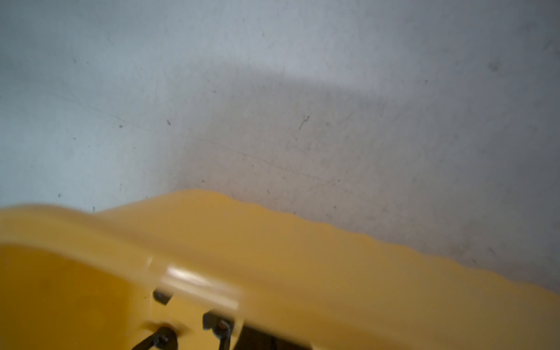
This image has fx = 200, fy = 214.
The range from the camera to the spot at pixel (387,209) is 8cm.
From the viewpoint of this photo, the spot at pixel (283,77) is 8cm away.
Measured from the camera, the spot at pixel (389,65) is 8cm away.
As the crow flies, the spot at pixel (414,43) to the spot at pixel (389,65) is 1cm.
